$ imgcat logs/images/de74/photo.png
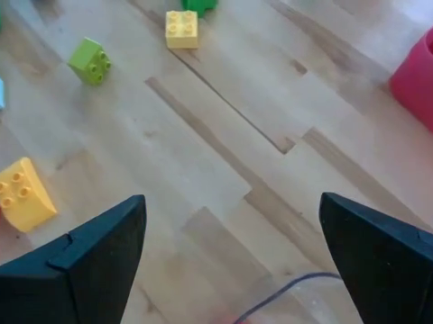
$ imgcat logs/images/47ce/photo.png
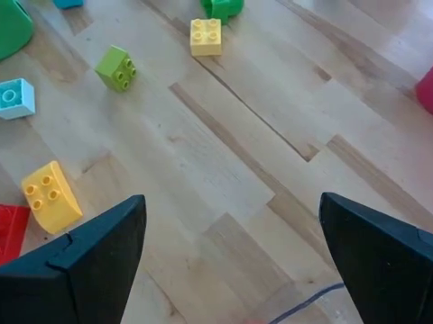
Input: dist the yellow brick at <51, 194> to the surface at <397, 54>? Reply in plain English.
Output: It's about 37.1 cm.
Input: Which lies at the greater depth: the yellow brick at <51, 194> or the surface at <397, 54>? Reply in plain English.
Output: It would be the surface at <397, 54>.
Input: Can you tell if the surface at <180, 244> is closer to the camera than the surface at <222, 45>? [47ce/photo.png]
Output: yes
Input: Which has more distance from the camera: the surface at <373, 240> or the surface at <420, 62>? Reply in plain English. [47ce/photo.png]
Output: Probably the surface at <420, 62>.
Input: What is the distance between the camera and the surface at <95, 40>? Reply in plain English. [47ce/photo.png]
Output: Approximately 33.1 cm.
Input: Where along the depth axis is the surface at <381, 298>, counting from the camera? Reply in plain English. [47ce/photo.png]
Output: Depth: 7.7 cm.
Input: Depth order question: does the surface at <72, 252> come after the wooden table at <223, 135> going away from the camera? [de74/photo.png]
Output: no
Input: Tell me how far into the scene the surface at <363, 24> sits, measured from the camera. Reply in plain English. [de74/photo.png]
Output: The depth is 32.3 cm.
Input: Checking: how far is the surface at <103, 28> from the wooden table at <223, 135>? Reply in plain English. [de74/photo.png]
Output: About 18.2 cm.
